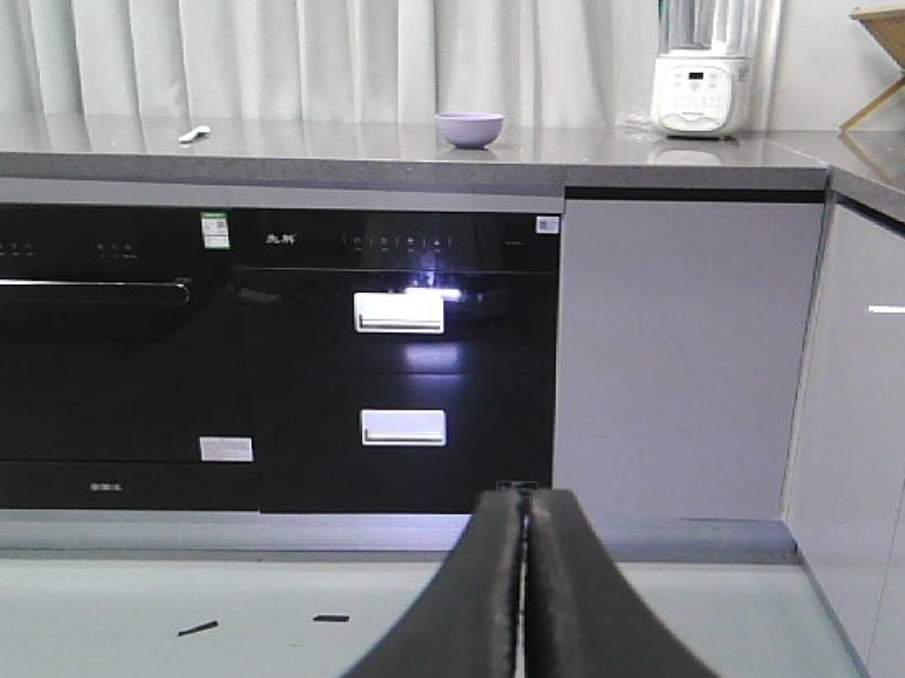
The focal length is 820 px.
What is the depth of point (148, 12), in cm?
189.7
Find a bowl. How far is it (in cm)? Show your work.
Position in the image: (469, 131)
Edge pixels: (439, 130), (498, 130)
Apparent span = 498 - 439 = 59 px
Physical span ~ 11.0 cm
Distance from the camera = focal length * physical span / apparent span = 820 * 11.0 / 59 = 152.9 cm
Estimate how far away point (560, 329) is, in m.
1.522
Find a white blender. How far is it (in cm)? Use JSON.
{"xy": [707, 32], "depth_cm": 178.1}
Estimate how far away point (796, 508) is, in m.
1.571
